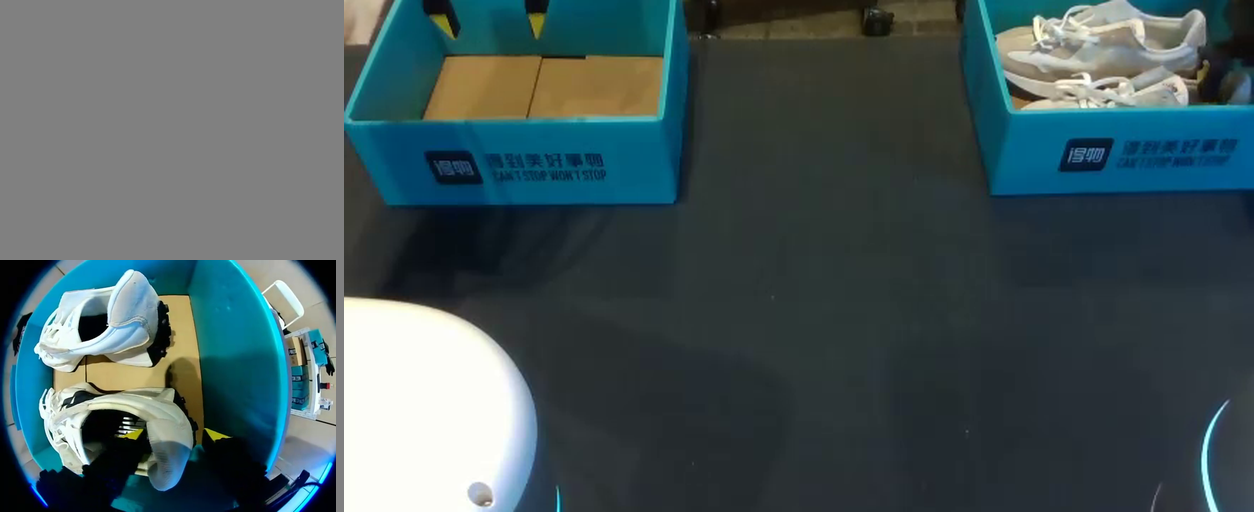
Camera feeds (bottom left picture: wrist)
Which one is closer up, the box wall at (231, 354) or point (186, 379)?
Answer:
the box wall at (231, 354)
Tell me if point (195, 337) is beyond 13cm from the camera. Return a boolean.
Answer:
true
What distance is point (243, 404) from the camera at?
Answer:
7.2cm
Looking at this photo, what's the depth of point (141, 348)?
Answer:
11.9cm
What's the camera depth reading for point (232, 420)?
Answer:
9.0cm
